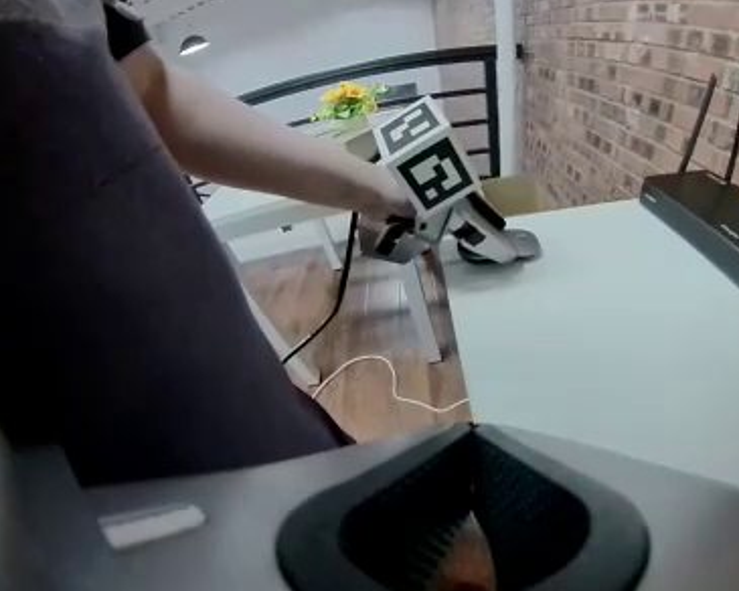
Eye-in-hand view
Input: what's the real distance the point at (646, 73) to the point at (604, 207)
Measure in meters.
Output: approx. 0.512 meters
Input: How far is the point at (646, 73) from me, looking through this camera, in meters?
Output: approx. 0.429 meters
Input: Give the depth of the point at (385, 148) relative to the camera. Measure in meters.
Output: approx. 0.251 meters
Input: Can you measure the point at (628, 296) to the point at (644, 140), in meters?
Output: approx. 0.646 meters
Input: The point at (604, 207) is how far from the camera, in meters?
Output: approx. 0.366 meters
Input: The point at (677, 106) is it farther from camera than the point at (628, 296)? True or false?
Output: true
